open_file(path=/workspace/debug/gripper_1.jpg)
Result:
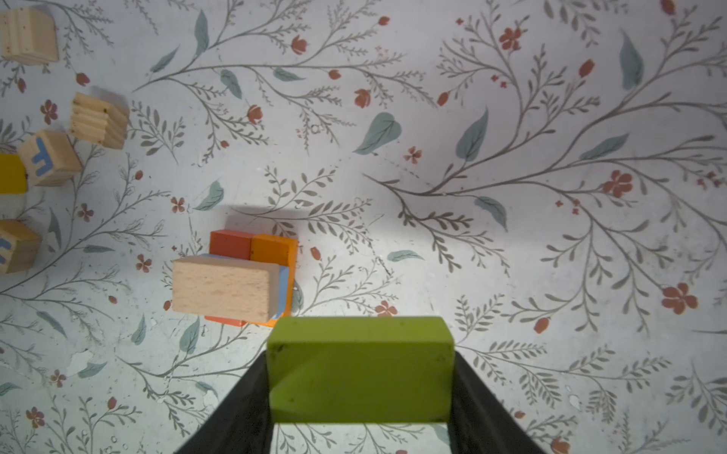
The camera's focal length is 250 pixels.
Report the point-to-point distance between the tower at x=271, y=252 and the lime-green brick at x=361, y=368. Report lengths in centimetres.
Somewhere around 11.1 centimetres.
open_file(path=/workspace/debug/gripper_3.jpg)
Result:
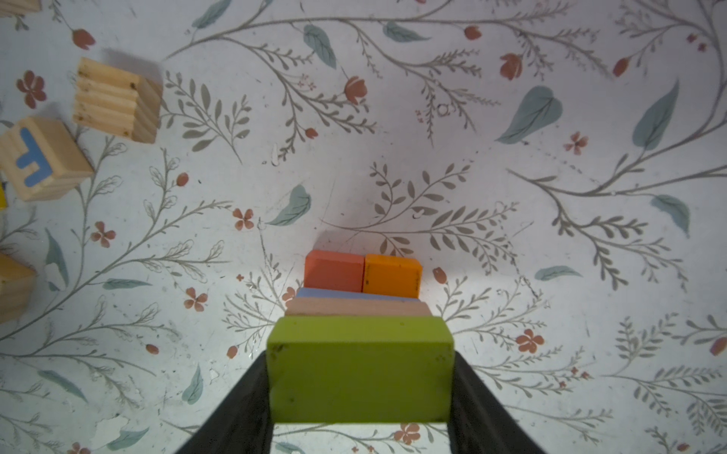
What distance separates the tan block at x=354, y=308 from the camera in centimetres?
About 10.6 centimetres.
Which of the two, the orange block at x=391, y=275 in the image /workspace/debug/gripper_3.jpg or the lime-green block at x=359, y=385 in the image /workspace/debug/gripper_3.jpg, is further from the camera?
The orange block is farther.
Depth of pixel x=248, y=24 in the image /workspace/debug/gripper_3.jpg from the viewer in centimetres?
Pixel x=248, y=24 in the image /workspace/debug/gripper_3.jpg sits about 12.8 centimetres away.
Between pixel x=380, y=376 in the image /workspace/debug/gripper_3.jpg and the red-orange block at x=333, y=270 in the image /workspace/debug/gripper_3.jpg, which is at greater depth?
the red-orange block at x=333, y=270 in the image /workspace/debug/gripper_3.jpg
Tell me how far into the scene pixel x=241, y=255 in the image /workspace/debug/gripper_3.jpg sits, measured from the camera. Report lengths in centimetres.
I'd estimate 14.4 centimetres.
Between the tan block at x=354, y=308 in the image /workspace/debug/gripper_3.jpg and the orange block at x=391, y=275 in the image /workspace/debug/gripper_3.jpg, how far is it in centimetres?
approx 2.8 centimetres
